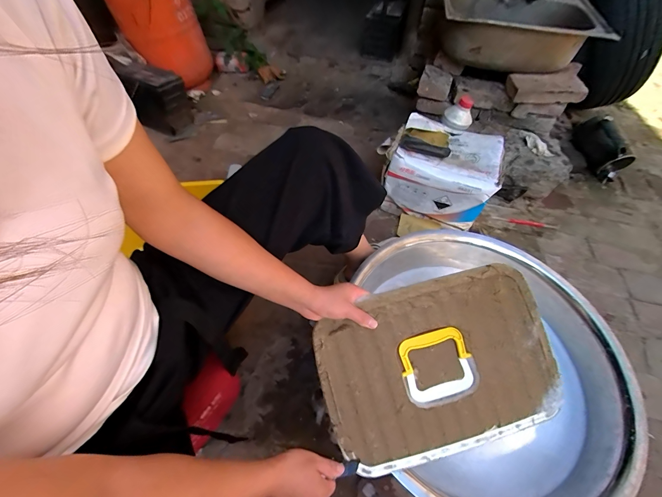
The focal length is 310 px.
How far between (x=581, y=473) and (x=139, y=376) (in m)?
0.77

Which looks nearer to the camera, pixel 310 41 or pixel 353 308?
pixel 353 308

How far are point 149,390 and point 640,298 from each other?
1.26 meters

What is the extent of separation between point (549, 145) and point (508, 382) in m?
0.93

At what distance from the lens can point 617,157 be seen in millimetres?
1173

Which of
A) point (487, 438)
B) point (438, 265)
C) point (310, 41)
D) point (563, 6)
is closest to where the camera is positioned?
point (487, 438)

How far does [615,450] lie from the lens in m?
0.56

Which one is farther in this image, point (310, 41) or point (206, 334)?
point (310, 41)

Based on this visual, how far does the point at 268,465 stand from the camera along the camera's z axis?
39.0 cm

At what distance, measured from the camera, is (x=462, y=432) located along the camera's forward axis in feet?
1.62

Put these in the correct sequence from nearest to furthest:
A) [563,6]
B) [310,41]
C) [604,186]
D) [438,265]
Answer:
1. [438,265]
2. [563,6]
3. [604,186]
4. [310,41]

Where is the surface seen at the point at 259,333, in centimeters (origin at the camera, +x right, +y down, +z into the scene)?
(-18.7, 22.3, 80.4)

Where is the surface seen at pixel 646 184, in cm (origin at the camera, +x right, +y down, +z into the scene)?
(128.3, -26.1, 125.0)

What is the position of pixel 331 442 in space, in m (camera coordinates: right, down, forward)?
(0.002, 0.410, 0.652)

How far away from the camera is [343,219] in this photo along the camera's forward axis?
583 millimetres

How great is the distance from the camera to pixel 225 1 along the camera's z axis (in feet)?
4.45

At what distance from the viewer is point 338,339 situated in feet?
1.68

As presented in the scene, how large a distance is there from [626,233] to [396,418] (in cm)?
115.4

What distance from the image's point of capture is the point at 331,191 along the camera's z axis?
520mm

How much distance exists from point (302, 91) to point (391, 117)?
18.28 inches

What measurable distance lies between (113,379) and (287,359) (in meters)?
0.48

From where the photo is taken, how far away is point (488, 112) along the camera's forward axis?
1151mm
